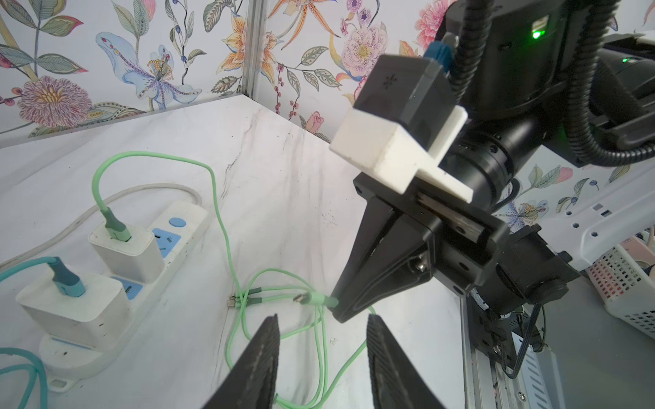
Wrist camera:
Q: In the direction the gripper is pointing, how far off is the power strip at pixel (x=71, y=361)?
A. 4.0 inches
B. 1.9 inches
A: B
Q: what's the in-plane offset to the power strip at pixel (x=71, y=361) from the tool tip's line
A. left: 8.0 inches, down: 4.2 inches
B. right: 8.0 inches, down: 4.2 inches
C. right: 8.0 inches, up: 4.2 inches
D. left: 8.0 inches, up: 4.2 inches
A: A
